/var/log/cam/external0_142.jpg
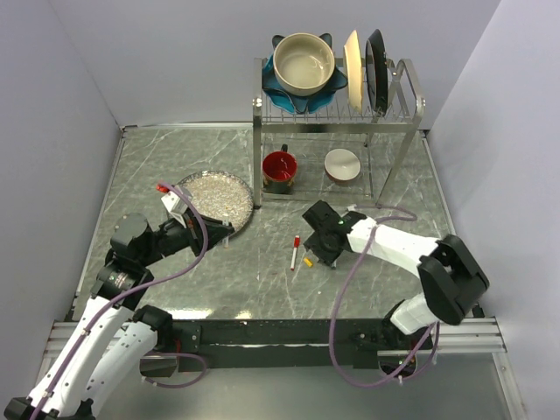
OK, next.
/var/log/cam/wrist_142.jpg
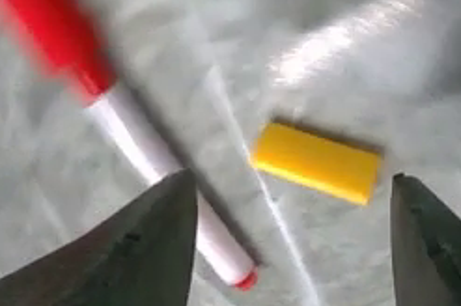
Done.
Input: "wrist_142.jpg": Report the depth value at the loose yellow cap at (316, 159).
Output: It's 0.177 m away.
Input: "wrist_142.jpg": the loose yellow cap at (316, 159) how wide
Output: Something like 0.012 m.
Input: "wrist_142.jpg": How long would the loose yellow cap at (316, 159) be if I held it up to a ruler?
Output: Best guess, 0.030 m.
